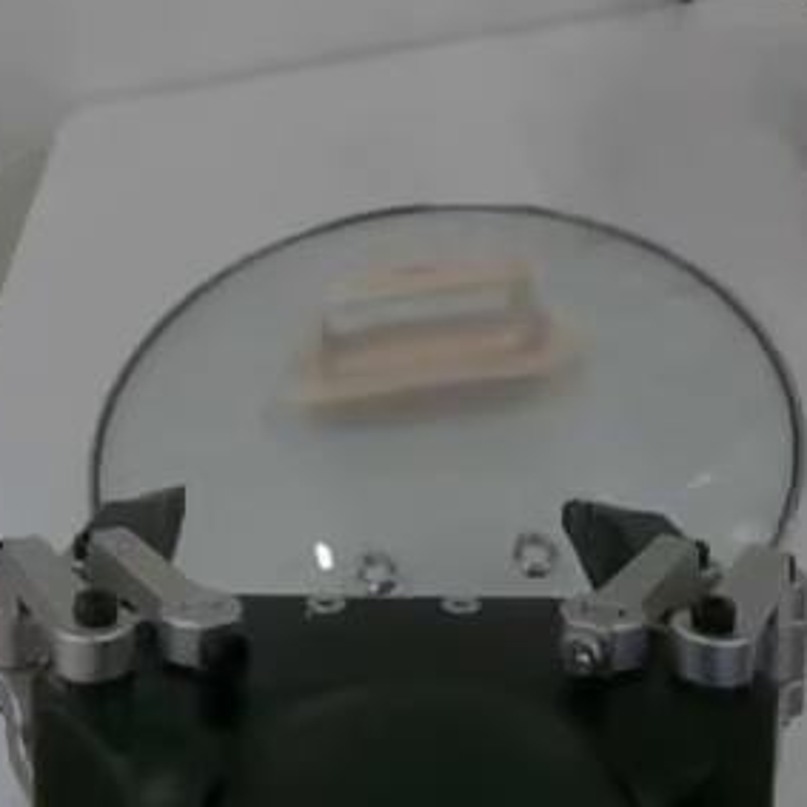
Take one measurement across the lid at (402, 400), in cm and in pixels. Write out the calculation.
Actual span ≈ 28.5 cm
Edges: (109, 400), (794, 400)
Span in the image = 794 - 109 = 685 px
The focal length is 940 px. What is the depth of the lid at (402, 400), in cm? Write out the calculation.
Depth = focal length · actual span / span in the image = 940 · 28.5 / 685 = 39.1 cm
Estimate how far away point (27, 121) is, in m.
0.68
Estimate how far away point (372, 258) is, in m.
0.47
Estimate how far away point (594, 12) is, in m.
0.67
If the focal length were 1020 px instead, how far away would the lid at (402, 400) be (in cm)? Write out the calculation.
Depth = focal length · actual span / span in the image = 1020 · 28.5 / 685 = 42.4 cm
